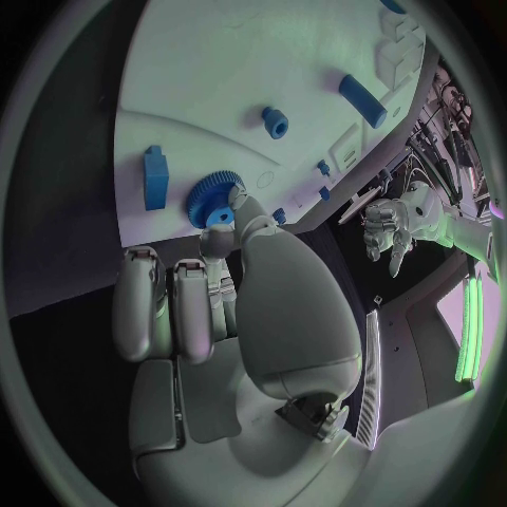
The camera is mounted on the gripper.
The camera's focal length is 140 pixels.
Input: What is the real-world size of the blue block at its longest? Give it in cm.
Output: I'd put the blue block at 3.1 centimetres.
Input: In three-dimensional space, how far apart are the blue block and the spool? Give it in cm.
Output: My estimate is 6.8 centimetres.
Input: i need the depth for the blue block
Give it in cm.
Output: About 5.8 centimetres from the camera.
